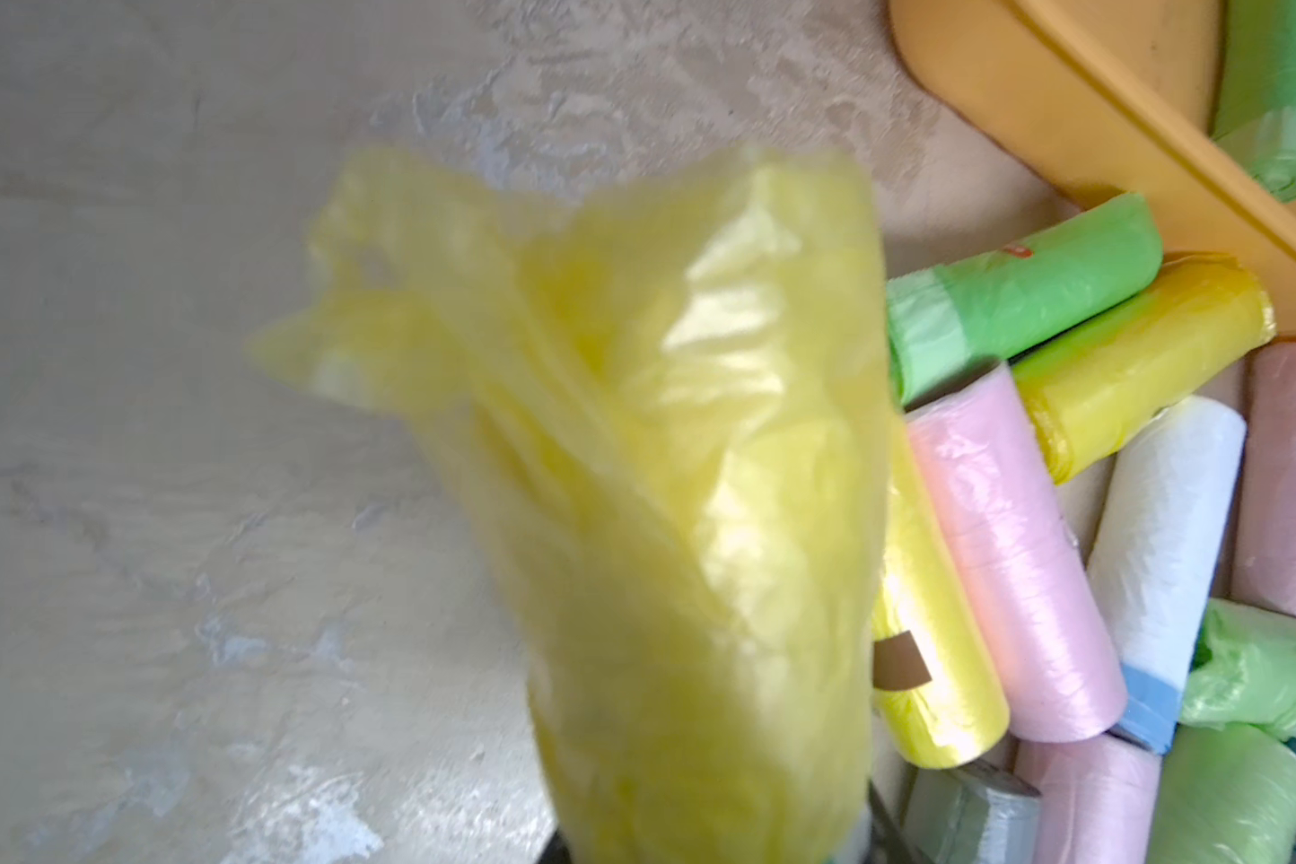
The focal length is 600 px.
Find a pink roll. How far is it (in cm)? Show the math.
Position in the image: (975, 442)
Opposite edges: (957, 389), (1080, 738)
Span in the image = √((1080 − 957)² + (738 − 389)²) = 370 px
Real span ≈ 13.2 cm
Depth = focal length × real span / span in the image = 600 × 13.2 / 370 = 21.4 cm
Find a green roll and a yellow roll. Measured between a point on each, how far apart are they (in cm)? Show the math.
Green roll: pixel (981, 308), depth ≈ 21.5 cm
Yellow roll: pixel (1125, 363), depth ≈ 23.8 cm
Gap in the image plane ≈ 6.9 cm
Depth gap = 23.8 − 21.5 = 2.3 cm
Total distance = √(gap in the image plane² + depth gap²) = √(6.9² + 2.3²) = 7.3 cm
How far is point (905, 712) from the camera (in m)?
0.209
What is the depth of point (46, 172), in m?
0.157
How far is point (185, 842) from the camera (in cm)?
16.3
